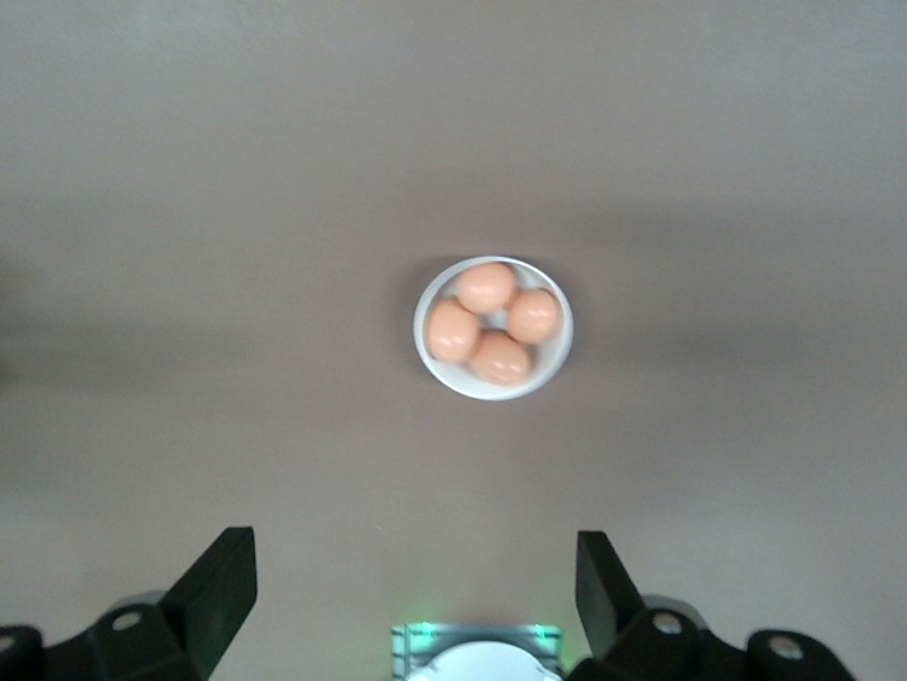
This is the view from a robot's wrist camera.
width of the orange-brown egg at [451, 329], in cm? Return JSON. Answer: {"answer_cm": 4.0}
